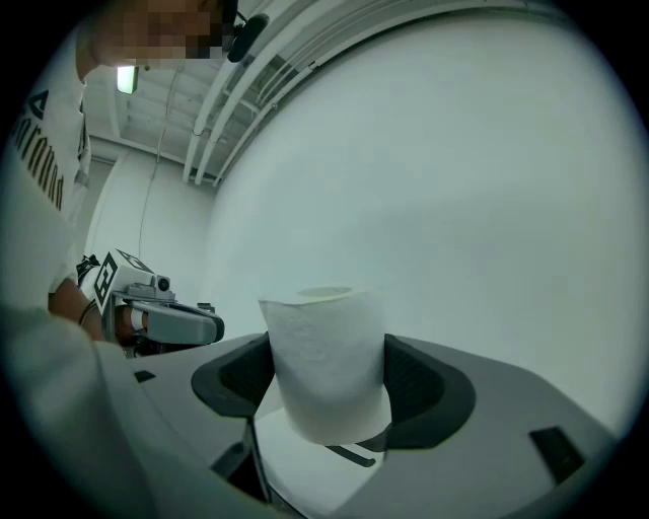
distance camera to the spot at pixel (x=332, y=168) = 384 mm
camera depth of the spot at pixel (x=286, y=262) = 434 mm
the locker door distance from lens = Locker door not visible
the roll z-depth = 64 mm
